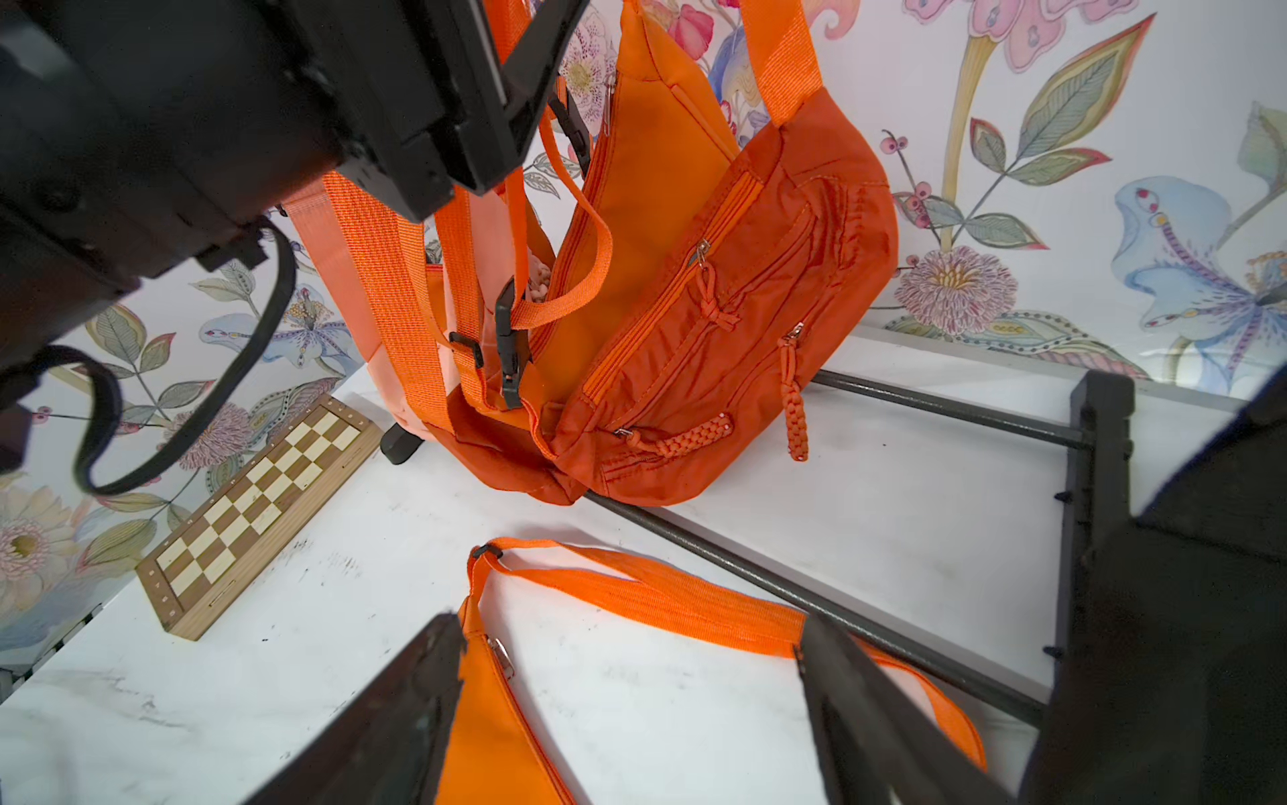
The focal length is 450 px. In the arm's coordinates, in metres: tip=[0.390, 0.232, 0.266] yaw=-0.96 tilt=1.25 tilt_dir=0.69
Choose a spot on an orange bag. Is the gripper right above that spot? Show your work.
Orange bag: pixel (721, 266)
Spot straight below the gripper: (731, 785)
Gap right in the image ≈ 0.047 m (measured in the arm's xy plane; from this camera angle, the point appears left of the landing spot)
Gap up in the image ≈ 0.252 m
Image right, in the arm's axes = (cos(yaw), sin(yaw)) = (cos(-0.96), sin(-0.96)) = (0.574, -0.819)
Image up, in the arm's axes = (-sin(yaw), cos(yaw)) = (0.819, 0.574)
Move = gap right · image right + gap up · image up = 0.047 · (0.574, -0.819) + 0.252 · (0.819, 0.574) = (0.233, 0.106) m
Target = tip + move = (0.390, 0.232) + (0.233, 0.106) = (0.623, 0.338) m
Distance to move = √(0.233² + 0.106²) = 0.256 m
Lined up (within 0.02 m)? 0.256 ≥ 0.02, so no
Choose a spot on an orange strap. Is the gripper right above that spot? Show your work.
Orange strap: pixel (779, 45)
Spot straight below the gripper: (731, 785)
Gap right in the image ≈ 0.082 m
Gap up in the image ≈ 0.223 m
Image right, in the arm's axes = (cos(yaw), sin(yaw)) = (cos(-0.96), sin(-0.96)) = (0.574, -0.819)
Image up, in the arm's axes = (-sin(yaw), cos(yaw)) = (0.819, 0.574)
Move = gap right · image right + gap up · image up = 0.082 · (0.574, -0.819) + 0.223 · (0.819, 0.574) = (0.230, 0.061) m
Target = tip + move = (0.390, 0.232) + (0.230, 0.061) = (0.620, 0.293) m
Distance to move = √(0.230² + 0.061²) = 0.238 m
Lined up (within 0.02 m)? 0.238 ≥ 0.02, so no
